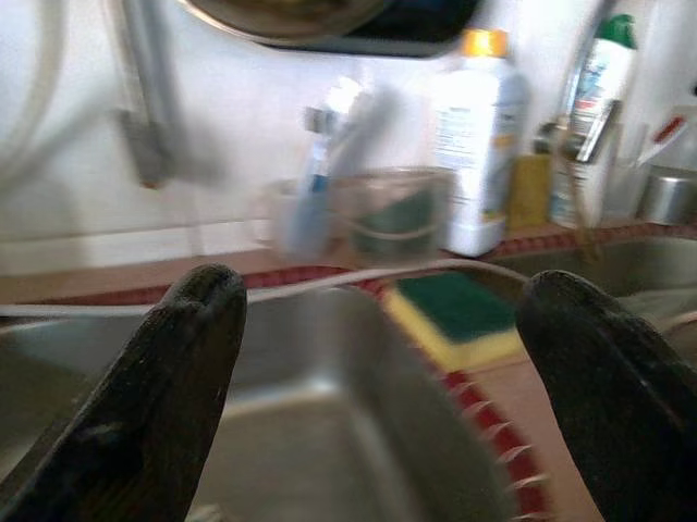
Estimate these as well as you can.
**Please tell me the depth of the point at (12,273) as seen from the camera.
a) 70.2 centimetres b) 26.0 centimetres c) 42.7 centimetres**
c)

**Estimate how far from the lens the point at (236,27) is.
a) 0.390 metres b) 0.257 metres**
a)

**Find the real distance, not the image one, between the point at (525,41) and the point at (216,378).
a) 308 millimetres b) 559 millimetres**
b)

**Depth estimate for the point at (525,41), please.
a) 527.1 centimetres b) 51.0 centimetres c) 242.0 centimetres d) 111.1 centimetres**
b)

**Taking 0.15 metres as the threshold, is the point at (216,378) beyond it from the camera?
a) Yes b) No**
b)

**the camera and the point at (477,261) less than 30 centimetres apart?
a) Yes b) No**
b)

